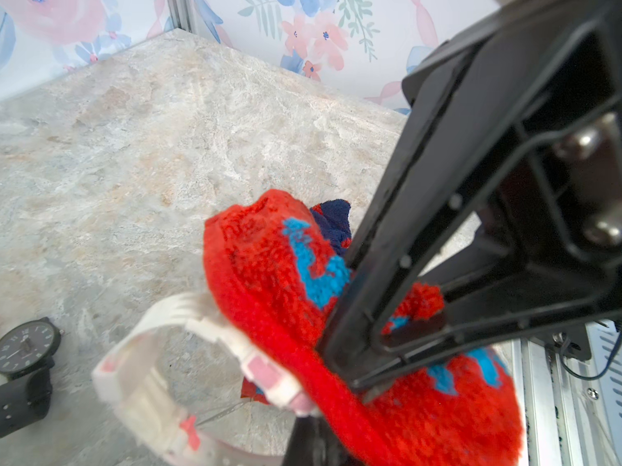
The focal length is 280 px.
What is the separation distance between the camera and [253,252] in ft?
0.237

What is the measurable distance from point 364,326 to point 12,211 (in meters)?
0.407

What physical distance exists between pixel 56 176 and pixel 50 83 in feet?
0.647

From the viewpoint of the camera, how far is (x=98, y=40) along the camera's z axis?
0.503 metres

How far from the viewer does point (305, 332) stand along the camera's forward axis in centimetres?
6.5

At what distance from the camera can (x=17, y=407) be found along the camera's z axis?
0.605 feet

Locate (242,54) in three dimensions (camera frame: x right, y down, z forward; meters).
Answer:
(-0.137, -0.338, 0.566)

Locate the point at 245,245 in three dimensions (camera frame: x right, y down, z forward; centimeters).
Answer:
(-1.7, 0.3, 7.5)

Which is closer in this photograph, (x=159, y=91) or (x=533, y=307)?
(x=533, y=307)

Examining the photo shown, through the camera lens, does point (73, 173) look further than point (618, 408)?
Yes

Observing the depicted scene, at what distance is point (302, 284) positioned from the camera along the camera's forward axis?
6.7 centimetres

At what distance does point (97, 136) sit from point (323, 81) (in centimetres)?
42.2

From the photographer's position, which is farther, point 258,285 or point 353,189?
point 353,189

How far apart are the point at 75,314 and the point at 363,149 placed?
40.2 cm

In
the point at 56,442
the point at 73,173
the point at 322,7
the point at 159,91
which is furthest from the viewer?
the point at 322,7

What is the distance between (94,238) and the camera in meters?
0.298

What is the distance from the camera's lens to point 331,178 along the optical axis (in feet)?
1.307

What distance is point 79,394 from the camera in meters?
0.219

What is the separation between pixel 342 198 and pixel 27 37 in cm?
50.4

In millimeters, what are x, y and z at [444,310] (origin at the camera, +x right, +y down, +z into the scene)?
(35, 19, 71)

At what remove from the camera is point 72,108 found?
0.407 meters

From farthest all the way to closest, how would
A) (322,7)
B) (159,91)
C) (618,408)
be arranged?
(322,7) → (159,91) → (618,408)

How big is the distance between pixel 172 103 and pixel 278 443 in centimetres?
45.6
